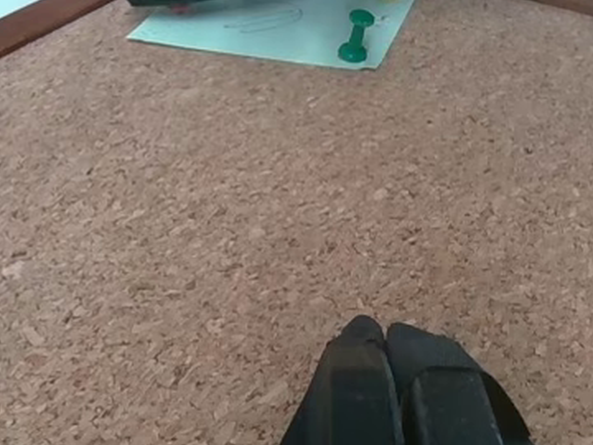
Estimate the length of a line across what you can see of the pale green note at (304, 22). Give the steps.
Real size ≈ 7.6 cm
Edges: (155, 11), (400, 29)
Size in the image = sqrt((400 - 155)^2 + (29 - 11)^2) = 246 px
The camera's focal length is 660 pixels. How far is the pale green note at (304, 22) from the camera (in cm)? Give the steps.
Distance from the camera = focal length * real size / size in the image = 660 * 7.6 / 246 = 20.4 cm
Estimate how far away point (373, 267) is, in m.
0.124
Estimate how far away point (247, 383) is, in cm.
10.8
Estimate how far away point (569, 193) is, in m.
0.135
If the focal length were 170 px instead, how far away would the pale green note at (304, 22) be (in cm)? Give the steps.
Distance from the camera = focal length * real size / size in the image = 170 * 7.6 / 246 = 5.3 cm
